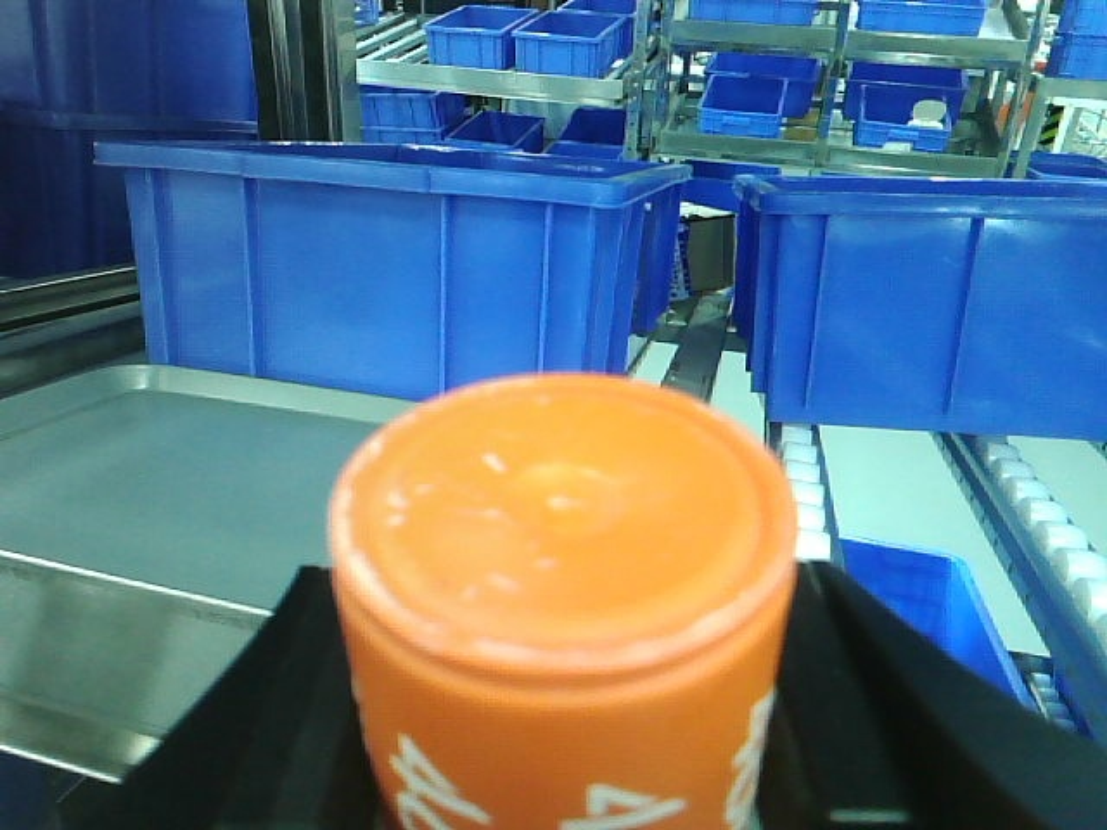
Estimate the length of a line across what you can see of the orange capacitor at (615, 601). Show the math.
True size ≈ 4.3 cm
Edges: (336, 601), (791, 601)
Size in the image = 791 - 336 = 455 px
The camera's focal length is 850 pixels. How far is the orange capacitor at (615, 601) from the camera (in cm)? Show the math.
Distance = focal length · true size / size in the image = 850 · 4.3 / 455 = 8.0 cm
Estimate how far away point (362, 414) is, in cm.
56.7
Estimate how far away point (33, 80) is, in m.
0.798
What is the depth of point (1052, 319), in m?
0.607
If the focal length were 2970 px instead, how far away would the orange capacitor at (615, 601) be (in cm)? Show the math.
Distance = focal length · true size / size in the image = 2970 · 4.3 / 455 = 28.1 cm
